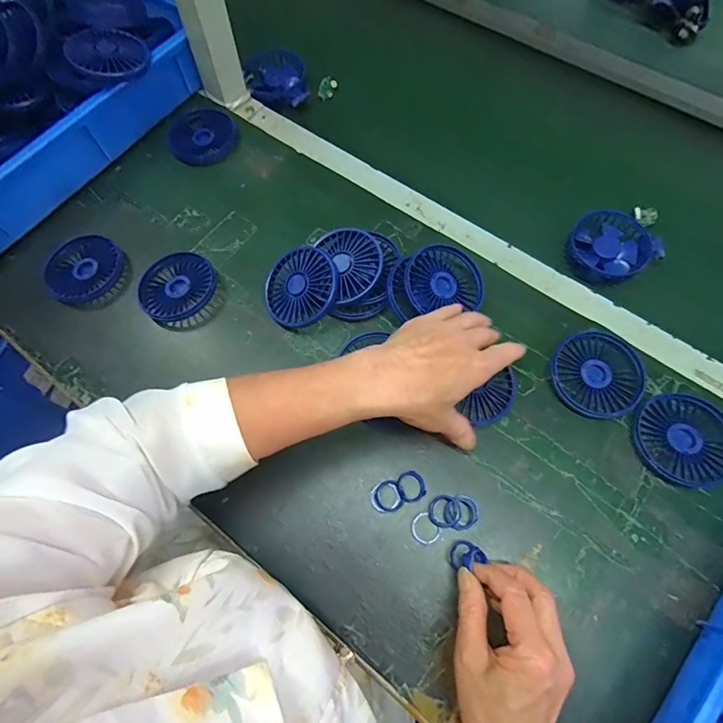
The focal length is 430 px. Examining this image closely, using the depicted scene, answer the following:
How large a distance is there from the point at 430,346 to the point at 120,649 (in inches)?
10.14

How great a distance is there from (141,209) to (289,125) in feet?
0.73

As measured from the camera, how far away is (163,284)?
486 millimetres

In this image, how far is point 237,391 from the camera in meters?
0.31

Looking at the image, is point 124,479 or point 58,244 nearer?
point 124,479

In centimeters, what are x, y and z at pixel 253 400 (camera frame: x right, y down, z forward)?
(-7.7, 2.8, 30.7)

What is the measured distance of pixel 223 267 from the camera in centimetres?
49.8

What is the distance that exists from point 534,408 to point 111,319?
1.509 ft

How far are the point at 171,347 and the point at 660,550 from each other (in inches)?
20.14

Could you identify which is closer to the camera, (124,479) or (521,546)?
(124,479)

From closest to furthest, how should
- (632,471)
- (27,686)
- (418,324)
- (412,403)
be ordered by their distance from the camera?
(27,686)
(412,403)
(418,324)
(632,471)

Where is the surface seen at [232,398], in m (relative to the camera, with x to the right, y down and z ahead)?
(-0.092, 0.026, 0.310)

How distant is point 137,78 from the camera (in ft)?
1.70

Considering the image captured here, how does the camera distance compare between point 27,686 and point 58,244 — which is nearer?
point 27,686

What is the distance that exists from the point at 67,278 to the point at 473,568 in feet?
1.71

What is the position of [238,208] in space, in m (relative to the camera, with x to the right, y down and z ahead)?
(-0.151, -0.188, 0.529)

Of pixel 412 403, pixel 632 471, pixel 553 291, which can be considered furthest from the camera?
pixel 553 291

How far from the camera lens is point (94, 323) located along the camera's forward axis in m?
0.47

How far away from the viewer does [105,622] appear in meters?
0.18

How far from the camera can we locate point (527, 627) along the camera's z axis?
30.7 centimetres

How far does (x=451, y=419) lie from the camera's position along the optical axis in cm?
36.1

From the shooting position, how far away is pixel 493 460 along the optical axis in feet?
1.36

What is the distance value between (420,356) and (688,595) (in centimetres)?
31.1
